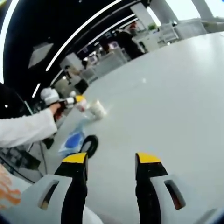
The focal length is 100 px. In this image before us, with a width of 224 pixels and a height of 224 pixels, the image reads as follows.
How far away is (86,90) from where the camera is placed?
110.8cm

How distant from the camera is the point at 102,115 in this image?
1.535 ft

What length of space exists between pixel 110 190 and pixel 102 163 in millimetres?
96

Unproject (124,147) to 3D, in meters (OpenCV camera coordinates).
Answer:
(0.038, 0.105, 0.279)

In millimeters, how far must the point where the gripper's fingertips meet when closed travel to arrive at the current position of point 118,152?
165

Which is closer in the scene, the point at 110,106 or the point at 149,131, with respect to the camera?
the point at 149,131

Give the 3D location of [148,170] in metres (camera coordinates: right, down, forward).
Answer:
(0.031, 0.050, 0.070)

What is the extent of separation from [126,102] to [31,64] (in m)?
3.735

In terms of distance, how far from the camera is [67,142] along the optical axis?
424mm

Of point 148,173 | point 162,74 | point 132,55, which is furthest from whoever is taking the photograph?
point 132,55

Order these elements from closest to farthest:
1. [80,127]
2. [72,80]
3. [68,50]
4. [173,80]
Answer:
[173,80] < [80,127] < [72,80] < [68,50]

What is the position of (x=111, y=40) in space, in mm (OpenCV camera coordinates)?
(10, -2358, 2686)

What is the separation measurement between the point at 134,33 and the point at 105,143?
17.686ft

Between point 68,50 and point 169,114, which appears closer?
point 169,114

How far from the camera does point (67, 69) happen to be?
10.683ft

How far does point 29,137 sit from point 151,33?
380.3 centimetres

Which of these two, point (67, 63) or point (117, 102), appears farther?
point (67, 63)

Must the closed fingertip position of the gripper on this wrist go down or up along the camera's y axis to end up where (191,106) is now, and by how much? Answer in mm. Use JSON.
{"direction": "up", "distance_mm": 67}

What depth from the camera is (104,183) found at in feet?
0.726

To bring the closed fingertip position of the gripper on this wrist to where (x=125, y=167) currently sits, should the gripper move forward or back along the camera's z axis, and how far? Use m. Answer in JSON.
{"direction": "forward", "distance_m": 0.100}

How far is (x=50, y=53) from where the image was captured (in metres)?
3.038

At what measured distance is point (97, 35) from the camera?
3.971 m

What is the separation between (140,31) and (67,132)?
5409 mm

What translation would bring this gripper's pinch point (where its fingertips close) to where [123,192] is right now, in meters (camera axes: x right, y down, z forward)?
(0.020, 0.139, 0.047)

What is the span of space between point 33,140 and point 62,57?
16.710ft

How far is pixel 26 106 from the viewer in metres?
0.585

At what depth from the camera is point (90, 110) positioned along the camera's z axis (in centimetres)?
44.6
